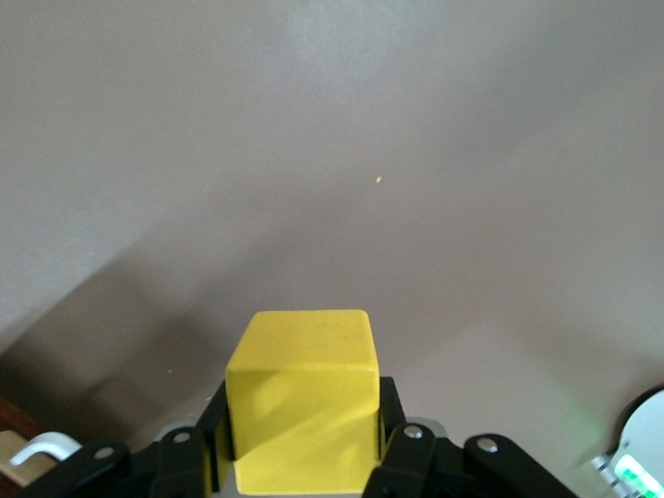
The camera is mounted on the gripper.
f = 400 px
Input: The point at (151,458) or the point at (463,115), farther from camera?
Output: the point at (463,115)
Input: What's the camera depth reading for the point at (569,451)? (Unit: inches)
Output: 21.6 in
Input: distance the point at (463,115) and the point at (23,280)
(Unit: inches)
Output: 18.7 in
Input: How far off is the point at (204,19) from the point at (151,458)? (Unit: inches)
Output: 14.1 in
